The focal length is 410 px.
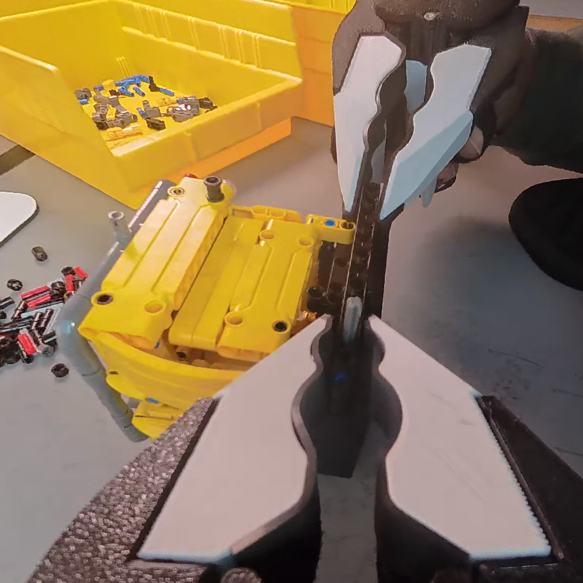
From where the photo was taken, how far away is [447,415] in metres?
0.08

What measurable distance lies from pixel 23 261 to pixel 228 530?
1.075 ft

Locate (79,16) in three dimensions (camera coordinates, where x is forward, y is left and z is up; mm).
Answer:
(551, 222, 290)

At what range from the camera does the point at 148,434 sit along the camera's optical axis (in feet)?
0.54

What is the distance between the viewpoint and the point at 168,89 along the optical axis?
571 millimetres

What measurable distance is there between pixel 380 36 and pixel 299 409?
20.6cm

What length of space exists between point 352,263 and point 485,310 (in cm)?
14.2

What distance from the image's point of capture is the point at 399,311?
258mm

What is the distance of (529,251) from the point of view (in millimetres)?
287

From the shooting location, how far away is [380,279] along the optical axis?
16.2 cm

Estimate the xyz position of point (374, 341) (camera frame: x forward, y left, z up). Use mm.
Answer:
(122, -26, -16)

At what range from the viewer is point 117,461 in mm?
202

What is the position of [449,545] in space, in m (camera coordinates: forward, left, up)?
(0.056, -0.025, -0.040)

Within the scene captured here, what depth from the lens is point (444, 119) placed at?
0.19 m

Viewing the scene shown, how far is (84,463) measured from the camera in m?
0.20

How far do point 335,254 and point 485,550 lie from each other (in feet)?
0.43
